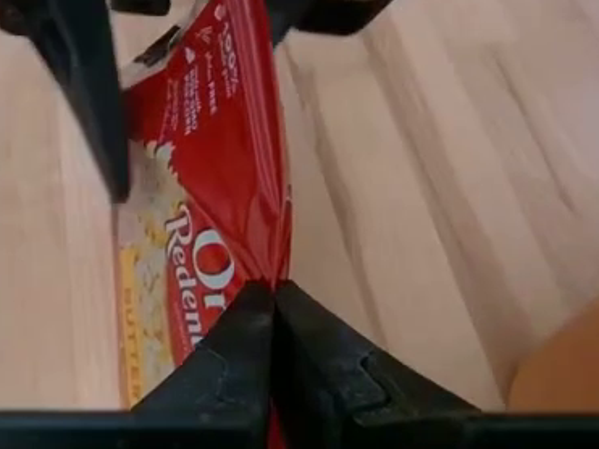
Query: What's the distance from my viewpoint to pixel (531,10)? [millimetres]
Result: 343 millimetres.
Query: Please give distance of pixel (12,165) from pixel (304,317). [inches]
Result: 9.7 inches.
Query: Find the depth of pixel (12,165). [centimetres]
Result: 27.1 centimetres.
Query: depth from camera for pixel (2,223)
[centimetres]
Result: 25.7 centimetres.
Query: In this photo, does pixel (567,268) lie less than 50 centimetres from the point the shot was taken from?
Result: Yes.
